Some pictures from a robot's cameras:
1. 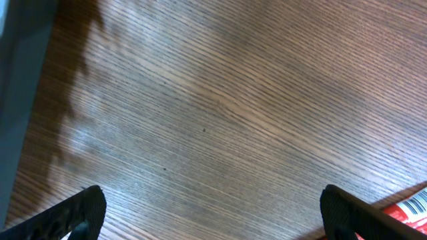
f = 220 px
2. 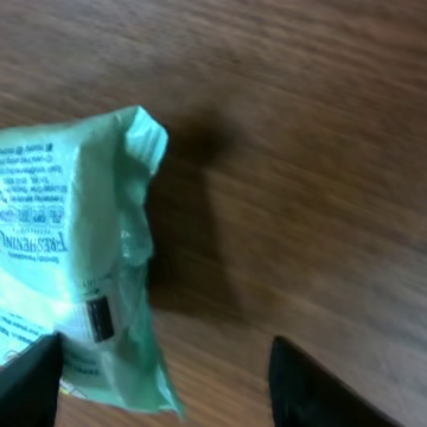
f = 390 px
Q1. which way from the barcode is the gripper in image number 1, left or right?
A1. left

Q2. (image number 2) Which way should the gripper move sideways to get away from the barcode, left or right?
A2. right

